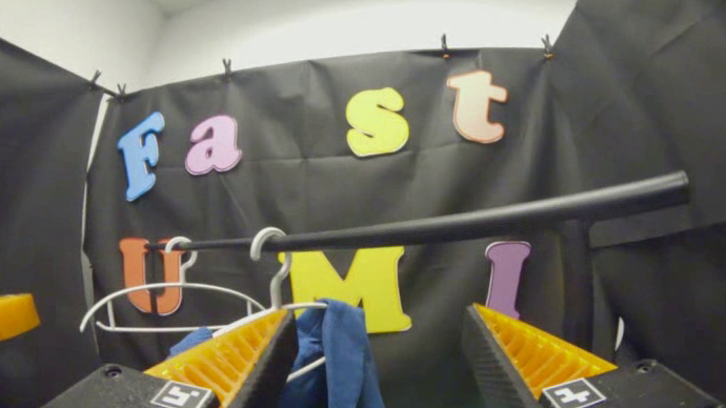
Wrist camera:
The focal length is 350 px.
Is pixel (403,200) less than 59 cm out from the lens? Yes or no? Answer: no
Compute the norm of the vector from pixel (540,207) to pixel (519,11). Answer: roughly 221.5 cm
Camera-to-pixel (375,154) range? Answer: roughly 97.4 cm
Straight-line distance, pixel (403,200) to pixel (257,192)? Answer: roughly 42.5 cm
Is distance camera to pixel (274,8) smaller than 300 cm? Yes or no? Answer: yes
How far into the scene is pixel (540,207), counting from the camera? Answer: roughly 16.7 cm
